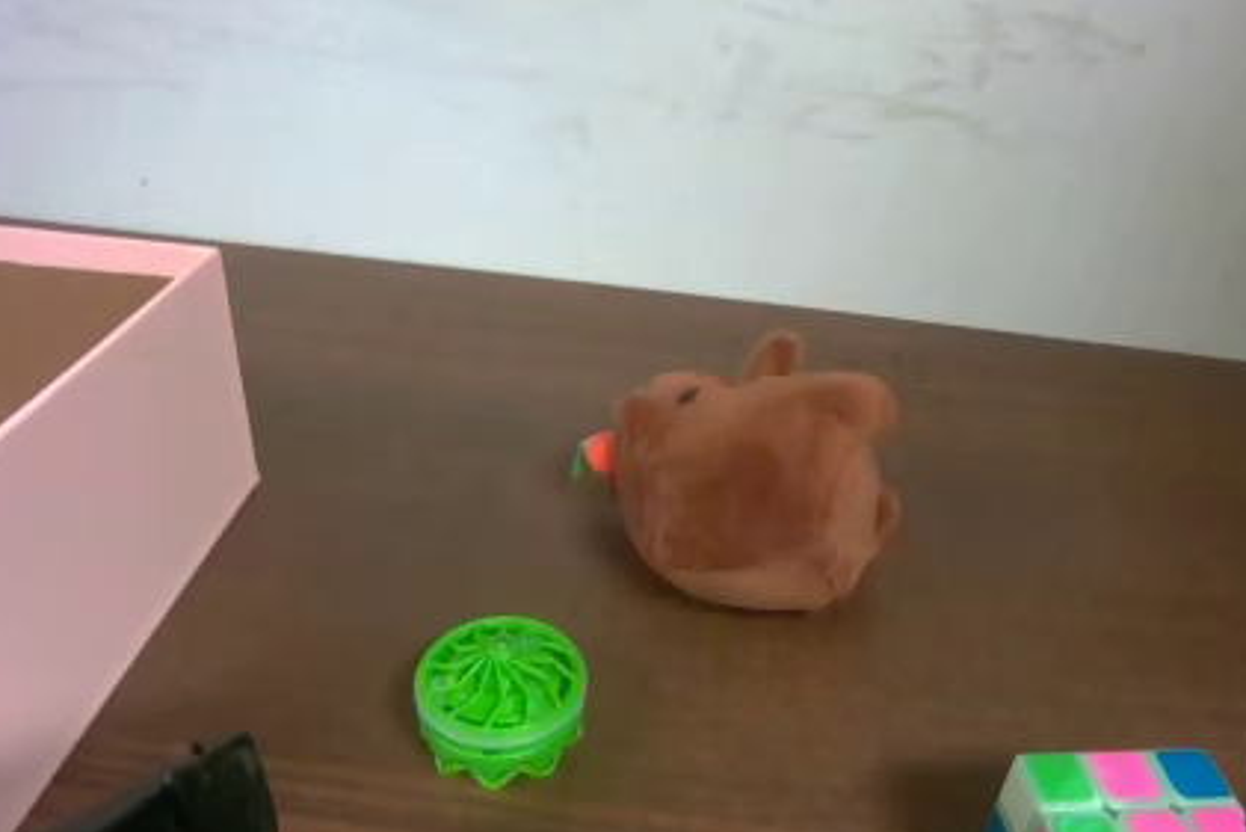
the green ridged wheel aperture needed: 5.0 cm
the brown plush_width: 9.9 cm
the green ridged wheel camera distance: 29.8 cm
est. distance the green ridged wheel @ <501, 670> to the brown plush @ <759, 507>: 10.3 cm
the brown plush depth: 34.0 cm
